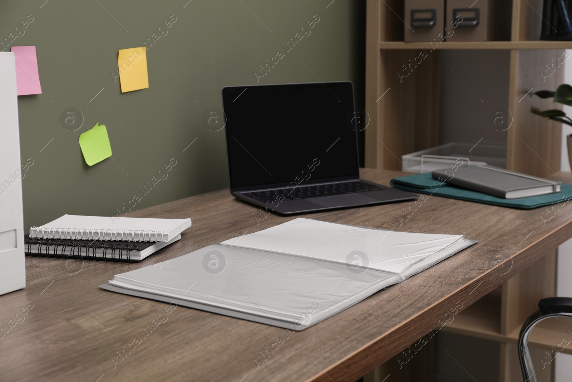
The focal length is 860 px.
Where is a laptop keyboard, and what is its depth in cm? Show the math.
Position in the image: (314, 191)
Edge pixels: (243, 194), (385, 187)
Size in the image = sqrt((385 - 243)^2 + (194 - 187)^2) = 142 px
Physical size ≈ 23.0 cm
Depth = focal length * physical size / size in the image = 860 * 23.0 / 142 = 139.3 cm
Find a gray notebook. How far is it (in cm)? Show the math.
Position in the image: (497, 181)
Edge pixels: (431, 173), (559, 190)
Size in the image = sqrt((559 - 431)^2 + (190 - 173)^2) = 129 px
Physical size ≈ 20.4 cm
Depth = focal length * physical size / size in the image = 860 * 20.4 / 129 = 136.0 cm
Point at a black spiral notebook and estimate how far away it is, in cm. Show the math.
Position in the image: (93, 248)
Edge pixels: (24, 247), (180, 238)
Size in the image = sqrt((180 - 24)^2 + (247 - 238)^2) = 156 px
Physical size ≈ 19.5 cm
Depth = focal length * physical size / size in the image = 860 * 19.5 / 156 = 107.5 cm
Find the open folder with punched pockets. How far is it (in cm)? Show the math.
Position in the image: (291, 272)
Edge pixels: (100, 286), (474, 240)
Size in the image = sqrt((474 - 100)^2 + (286 - 240)^2) = 377 px
Physical size ≈ 44.1 cm
Depth = focal length * physical size / size in the image = 860 * 44.1 / 377 = 100.6 cm
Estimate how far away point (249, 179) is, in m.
1.382
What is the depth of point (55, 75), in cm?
119.8
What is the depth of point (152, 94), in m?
1.348
